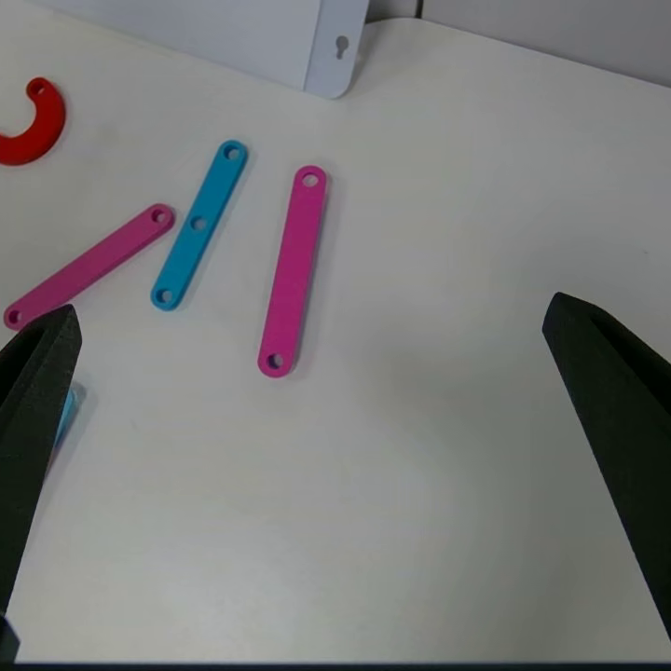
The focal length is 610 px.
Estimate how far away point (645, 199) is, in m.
0.350
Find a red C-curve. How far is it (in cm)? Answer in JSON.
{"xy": [20, 150], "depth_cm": 41.8}
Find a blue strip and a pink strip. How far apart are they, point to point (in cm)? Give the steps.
Blue strip: at (226, 166), depth ≈ 38.8 cm
Pink strip: at (309, 189), depth ≈ 37.2 cm
Difference in the image plane ≈ 5.5 cm
Depth difference = 38.8 − 37.2 = 1.6 cm
Total distance = √(difference in the image plane² + depth difference²) = √(5.5² + 1.6²) = 5.7 cm
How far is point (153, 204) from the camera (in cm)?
40.0
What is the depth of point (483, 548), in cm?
32.4
